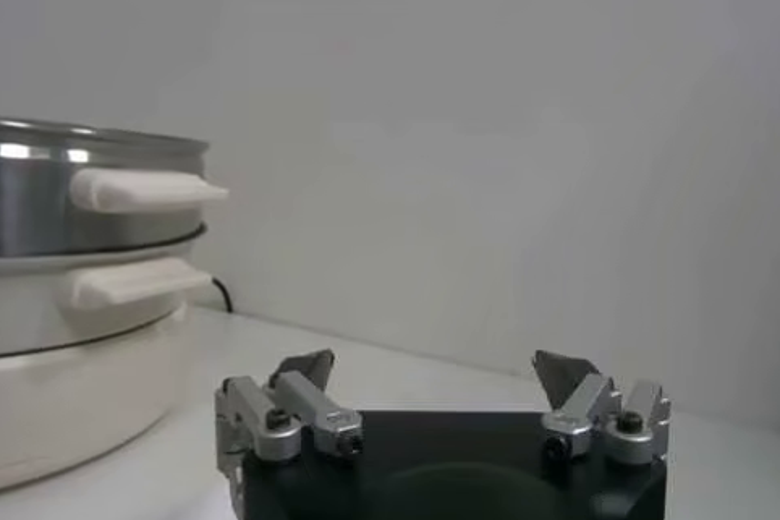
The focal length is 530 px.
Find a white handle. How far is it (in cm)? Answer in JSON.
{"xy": [107, 190], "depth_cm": 29.6}
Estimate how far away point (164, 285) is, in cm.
33.7
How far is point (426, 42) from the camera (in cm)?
58.9
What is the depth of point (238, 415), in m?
0.164
